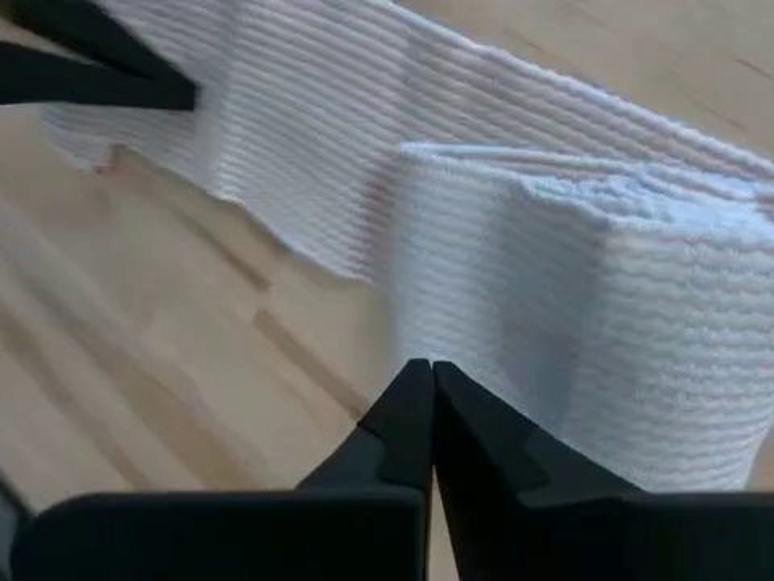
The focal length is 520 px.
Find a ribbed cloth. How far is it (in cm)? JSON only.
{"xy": [529, 168], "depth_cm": 12.7}
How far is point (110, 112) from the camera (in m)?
0.189
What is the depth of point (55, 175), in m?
0.220
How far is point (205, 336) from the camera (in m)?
0.203
